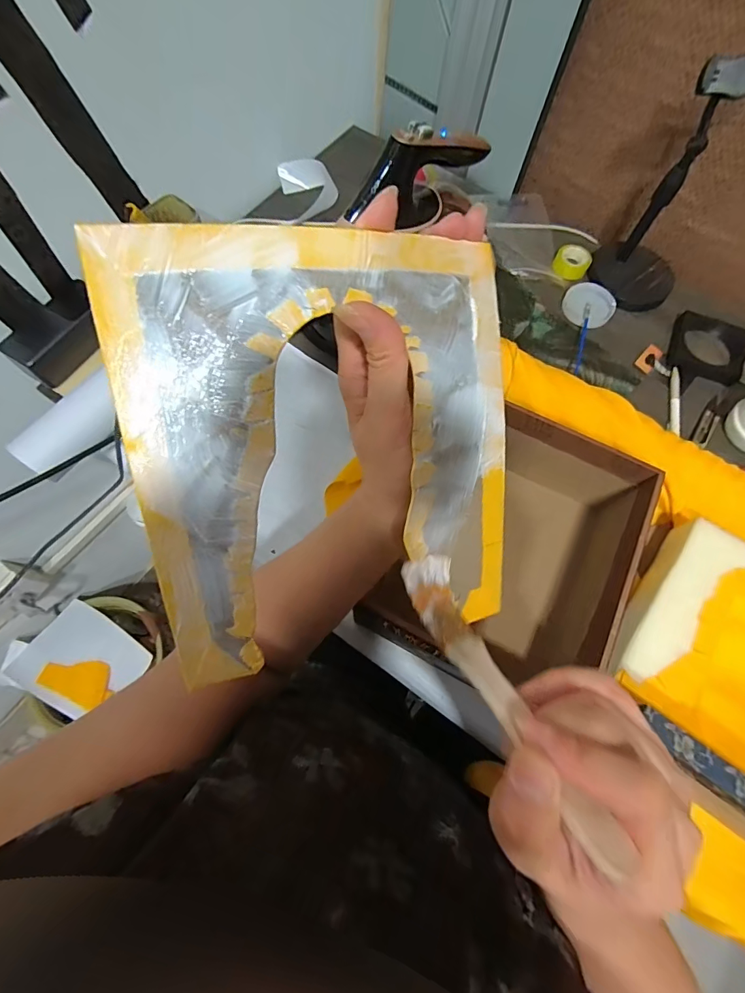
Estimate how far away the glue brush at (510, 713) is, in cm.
18.7
